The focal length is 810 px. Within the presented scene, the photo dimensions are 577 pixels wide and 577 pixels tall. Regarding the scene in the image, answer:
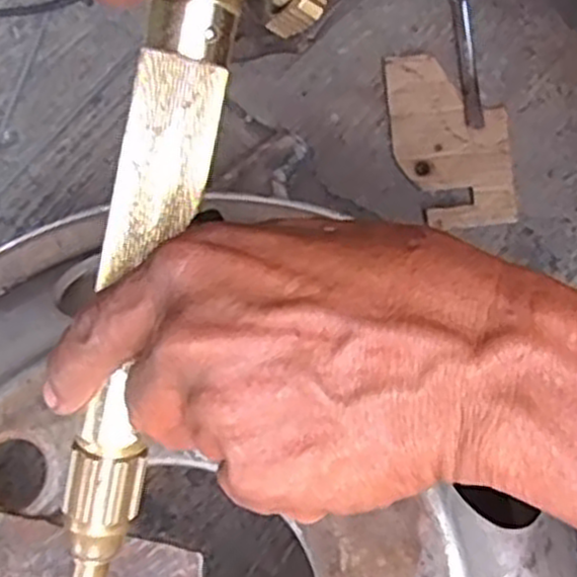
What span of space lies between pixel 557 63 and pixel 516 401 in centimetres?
52.2

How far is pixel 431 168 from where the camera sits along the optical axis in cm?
62.8

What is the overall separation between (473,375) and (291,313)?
48 mm

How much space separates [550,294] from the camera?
0.667 feet

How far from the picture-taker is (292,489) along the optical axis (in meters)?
0.21

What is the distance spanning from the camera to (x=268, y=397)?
0.669 feet

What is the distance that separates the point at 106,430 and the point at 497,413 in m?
0.14

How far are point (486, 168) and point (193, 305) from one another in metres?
0.46

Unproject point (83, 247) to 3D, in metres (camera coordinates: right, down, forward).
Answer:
(-0.110, -0.022, 0.469)

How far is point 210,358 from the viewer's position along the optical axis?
8.05 inches

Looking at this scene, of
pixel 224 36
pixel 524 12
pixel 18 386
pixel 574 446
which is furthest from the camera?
pixel 524 12

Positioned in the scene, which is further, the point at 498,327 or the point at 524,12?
the point at 524,12

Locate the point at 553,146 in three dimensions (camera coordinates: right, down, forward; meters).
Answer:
(0.212, -0.114, 0.627)

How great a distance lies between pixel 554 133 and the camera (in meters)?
0.63

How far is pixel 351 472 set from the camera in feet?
0.67

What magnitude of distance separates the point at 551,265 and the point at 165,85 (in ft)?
1.39

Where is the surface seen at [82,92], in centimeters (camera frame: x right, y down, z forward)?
(-16.2, -15.8, 69.1)

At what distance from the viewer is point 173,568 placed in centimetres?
37.7

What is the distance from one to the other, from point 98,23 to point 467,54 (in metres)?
0.30

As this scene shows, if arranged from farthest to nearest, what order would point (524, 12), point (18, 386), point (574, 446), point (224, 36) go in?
point (524, 12) > point (18, 386) > point (224, 36) > point (574, 446)

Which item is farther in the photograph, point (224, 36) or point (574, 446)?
point (224, 36)

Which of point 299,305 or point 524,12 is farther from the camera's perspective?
point 524,12

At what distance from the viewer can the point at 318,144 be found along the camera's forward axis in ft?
2.13
